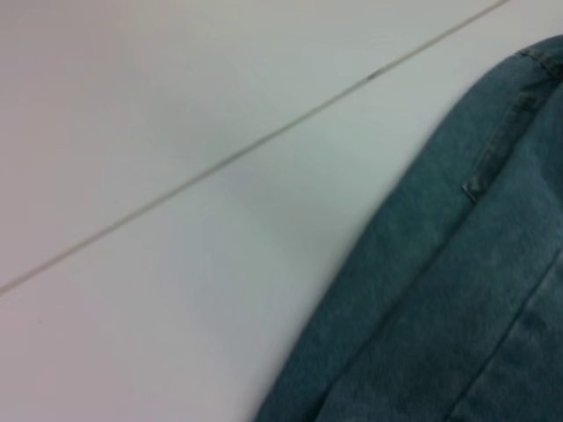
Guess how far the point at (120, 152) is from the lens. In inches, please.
13.6 in
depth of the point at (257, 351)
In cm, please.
25.4 cm
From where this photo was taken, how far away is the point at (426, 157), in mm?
332 mm
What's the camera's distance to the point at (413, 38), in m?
0.425 m
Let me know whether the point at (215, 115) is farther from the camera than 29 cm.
Yes
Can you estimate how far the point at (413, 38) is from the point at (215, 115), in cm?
17.5 cm
